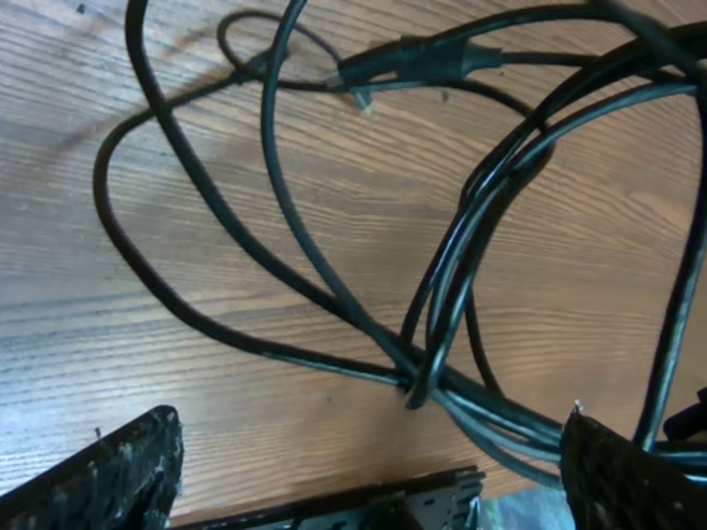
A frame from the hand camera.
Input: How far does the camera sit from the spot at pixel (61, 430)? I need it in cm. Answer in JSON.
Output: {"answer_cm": 33.5}
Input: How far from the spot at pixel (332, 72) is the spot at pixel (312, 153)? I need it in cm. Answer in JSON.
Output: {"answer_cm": 6.1}
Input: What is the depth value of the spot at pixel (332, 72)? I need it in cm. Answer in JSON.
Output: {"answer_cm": 35.9}
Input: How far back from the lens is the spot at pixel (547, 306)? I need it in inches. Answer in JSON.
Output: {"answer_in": 22.2}
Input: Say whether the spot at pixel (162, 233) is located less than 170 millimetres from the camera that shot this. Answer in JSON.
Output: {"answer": false}
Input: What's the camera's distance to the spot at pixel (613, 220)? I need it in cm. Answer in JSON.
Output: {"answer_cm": 58.6}
